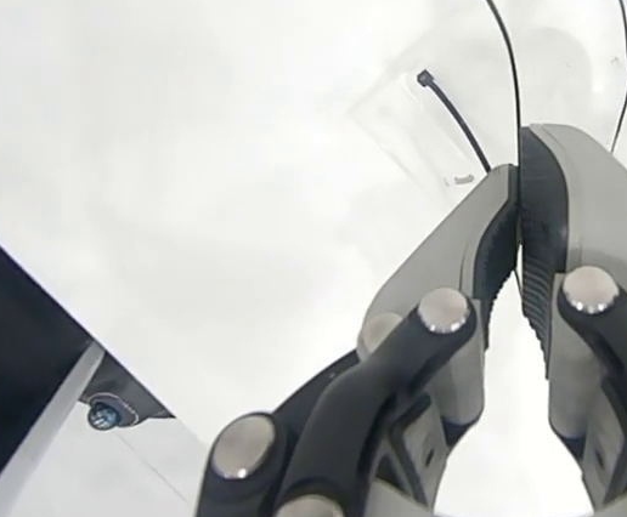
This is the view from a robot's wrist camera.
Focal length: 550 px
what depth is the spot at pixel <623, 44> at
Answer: roughly 15.4 cm
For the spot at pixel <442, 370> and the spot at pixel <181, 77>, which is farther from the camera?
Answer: the spot at pixel <181, 77>
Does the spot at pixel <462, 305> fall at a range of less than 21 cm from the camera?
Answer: yes
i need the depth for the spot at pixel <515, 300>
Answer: roughly 22.8 cm
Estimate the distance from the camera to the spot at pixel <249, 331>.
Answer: roughly 29.5 cm
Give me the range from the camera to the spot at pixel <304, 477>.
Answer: roughly 7.4 cm
